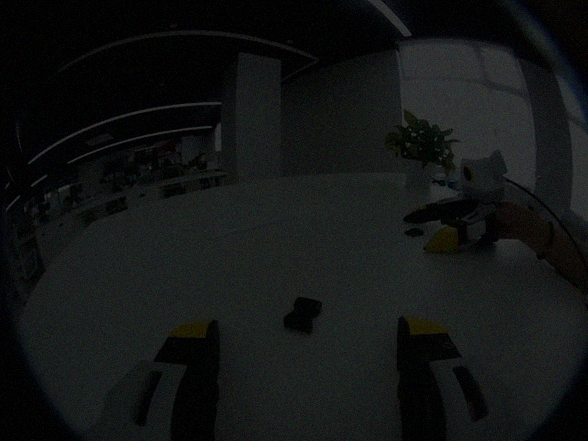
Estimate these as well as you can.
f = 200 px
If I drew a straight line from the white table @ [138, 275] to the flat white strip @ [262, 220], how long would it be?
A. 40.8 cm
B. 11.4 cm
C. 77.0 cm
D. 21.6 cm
D. 21.6 cm
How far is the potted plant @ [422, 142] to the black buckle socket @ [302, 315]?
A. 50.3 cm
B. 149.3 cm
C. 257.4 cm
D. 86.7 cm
D. 86.7 cm
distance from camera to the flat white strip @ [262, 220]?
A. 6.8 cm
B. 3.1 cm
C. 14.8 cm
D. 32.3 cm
D. 32.3 cm
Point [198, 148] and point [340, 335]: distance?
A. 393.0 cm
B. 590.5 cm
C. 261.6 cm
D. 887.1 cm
B. 590.5 cm
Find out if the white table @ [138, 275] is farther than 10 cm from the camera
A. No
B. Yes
B. Yes
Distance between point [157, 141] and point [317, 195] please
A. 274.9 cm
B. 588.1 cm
B. 588.1 cm
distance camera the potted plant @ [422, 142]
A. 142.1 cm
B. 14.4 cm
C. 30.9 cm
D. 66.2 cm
D. 66.2 cm
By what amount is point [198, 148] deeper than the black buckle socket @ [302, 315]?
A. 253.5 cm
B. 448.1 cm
B. 448.1 cm
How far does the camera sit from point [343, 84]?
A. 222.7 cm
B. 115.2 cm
A. 222.7 cm
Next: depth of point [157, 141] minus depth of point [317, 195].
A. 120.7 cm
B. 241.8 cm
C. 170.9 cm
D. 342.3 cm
D. 342.3 cm
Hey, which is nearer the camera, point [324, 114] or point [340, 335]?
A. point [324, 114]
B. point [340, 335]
B. point [340, 335]
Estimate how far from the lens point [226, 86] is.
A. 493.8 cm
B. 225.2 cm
B. 225.2 cm
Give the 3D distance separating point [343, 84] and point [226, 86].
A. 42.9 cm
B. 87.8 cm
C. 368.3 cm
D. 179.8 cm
D. 179.8 cm
